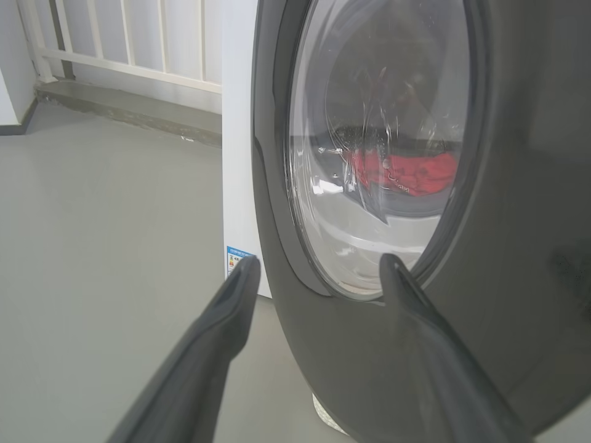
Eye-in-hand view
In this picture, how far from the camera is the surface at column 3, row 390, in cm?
49.5cm

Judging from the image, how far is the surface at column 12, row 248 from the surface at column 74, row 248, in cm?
14.2cm

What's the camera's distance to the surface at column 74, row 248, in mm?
809mm

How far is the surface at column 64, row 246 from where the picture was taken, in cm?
80.9cm

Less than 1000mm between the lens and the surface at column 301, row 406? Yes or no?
yes

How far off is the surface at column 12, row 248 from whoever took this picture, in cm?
78.0cm

